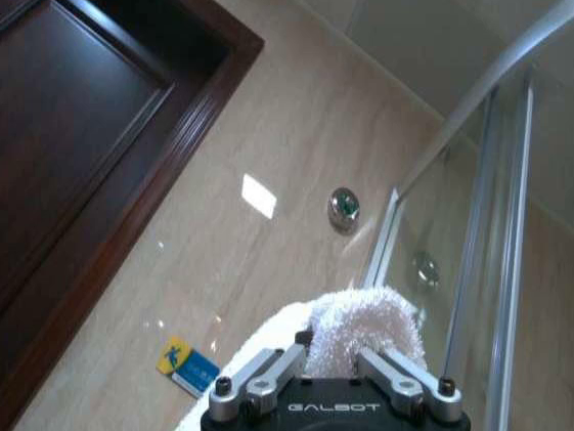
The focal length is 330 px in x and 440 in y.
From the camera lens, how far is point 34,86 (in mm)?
931

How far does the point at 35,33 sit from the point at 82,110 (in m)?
0.229

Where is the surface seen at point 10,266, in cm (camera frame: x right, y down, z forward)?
(-61.3, 8.6, 76.9)

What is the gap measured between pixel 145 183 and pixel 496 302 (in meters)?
0.722

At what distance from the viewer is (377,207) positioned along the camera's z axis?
0.927 metres

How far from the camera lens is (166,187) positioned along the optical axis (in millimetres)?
798

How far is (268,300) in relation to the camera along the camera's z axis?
0.767 meters

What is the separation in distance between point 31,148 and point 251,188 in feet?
1.826

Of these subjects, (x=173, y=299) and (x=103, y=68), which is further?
(x=103, y=68)

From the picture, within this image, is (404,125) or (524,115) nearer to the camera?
(524,115)

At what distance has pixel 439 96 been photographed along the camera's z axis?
1.048m

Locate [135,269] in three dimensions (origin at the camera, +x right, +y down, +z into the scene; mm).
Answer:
(-325, 88, 730)

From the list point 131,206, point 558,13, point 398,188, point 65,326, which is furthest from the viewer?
point 398,188

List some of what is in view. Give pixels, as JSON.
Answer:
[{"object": "towel", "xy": [363, 334]}]

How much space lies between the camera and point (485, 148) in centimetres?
56.4

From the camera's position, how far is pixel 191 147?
0.847 m

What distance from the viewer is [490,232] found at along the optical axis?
457 millimetres

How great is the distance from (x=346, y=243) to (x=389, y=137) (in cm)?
32.5
